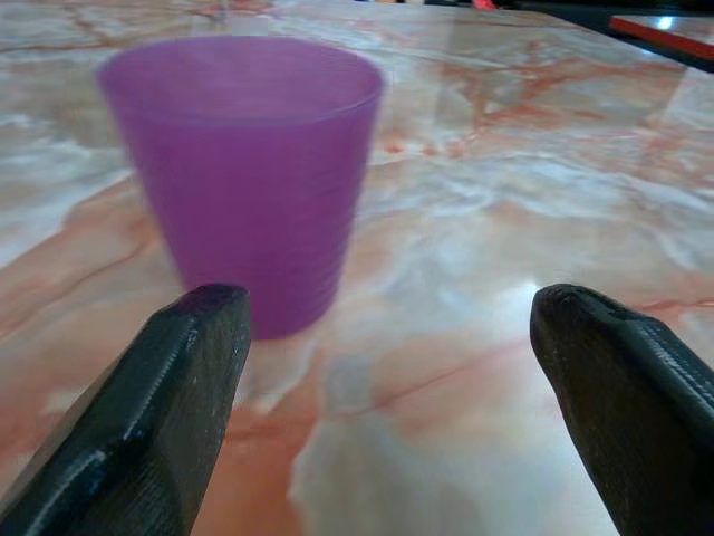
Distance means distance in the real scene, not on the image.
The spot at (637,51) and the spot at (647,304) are 0.569 m apart.
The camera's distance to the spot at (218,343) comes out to 0.079 m.
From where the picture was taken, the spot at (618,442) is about 0.072 m away.
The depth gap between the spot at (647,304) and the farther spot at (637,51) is 0.412 m.
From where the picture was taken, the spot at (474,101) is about 0.378 m away.
